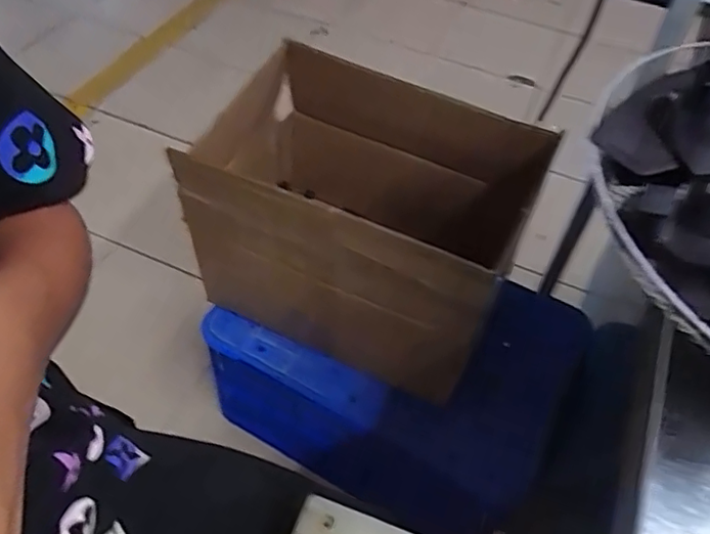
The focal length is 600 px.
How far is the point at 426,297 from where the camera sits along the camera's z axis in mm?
744

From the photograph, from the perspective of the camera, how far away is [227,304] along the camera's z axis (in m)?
0.99

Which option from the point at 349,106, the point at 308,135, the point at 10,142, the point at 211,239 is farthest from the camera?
the point at 308,135

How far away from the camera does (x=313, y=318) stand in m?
0.91

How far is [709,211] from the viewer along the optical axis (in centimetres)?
39.3

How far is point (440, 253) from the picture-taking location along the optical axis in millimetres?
678

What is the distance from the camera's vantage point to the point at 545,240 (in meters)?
1.40

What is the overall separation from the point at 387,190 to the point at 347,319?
297mm

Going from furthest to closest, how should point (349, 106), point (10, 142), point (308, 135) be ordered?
1. point (308, 135)
2. point (349, 106)
3. point (10, 142)

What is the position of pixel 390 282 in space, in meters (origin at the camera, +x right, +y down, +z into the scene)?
(0.044, 0.020, 0.752)

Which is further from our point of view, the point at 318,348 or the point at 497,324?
the point at 497,324

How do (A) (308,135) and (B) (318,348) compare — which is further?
(A) (308,135)

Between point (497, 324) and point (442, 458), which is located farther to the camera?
point (497, 324)

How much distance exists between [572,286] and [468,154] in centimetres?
67.9

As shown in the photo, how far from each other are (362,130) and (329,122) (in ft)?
0.24

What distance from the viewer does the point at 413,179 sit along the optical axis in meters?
1.01

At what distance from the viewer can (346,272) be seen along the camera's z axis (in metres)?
0.78

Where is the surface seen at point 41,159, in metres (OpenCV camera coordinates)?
(-0.177, -0.061, 0.337)

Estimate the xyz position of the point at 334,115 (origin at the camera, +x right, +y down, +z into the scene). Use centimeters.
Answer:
(-3.5, -25.3, 100.0)

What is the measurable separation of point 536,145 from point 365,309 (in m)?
0.33

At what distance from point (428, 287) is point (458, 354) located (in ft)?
0.50

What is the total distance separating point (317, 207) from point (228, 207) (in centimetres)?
13.9

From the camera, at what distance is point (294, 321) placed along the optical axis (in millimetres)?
946
